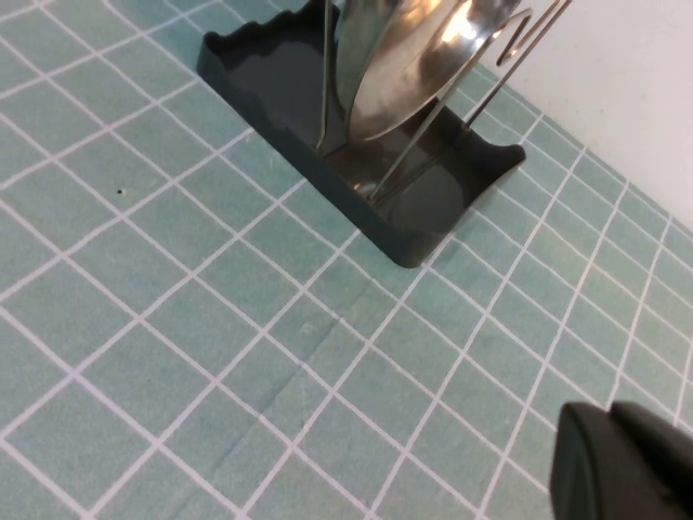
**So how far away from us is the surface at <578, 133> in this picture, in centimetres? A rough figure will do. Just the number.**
58

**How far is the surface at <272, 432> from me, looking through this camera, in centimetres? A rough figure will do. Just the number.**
31

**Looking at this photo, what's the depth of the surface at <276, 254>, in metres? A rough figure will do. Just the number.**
0.36

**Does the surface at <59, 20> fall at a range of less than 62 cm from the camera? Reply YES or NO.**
YES

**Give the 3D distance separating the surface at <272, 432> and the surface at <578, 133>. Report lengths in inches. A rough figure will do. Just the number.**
16

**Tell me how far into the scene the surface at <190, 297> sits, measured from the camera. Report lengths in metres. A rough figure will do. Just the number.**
0.33

